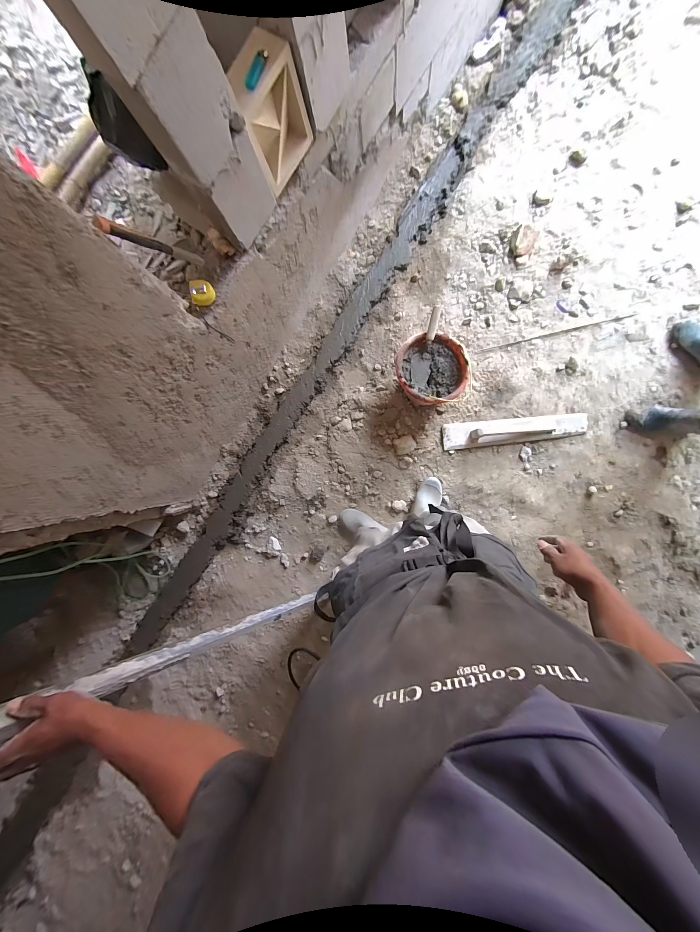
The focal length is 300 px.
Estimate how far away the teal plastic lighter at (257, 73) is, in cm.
67.0
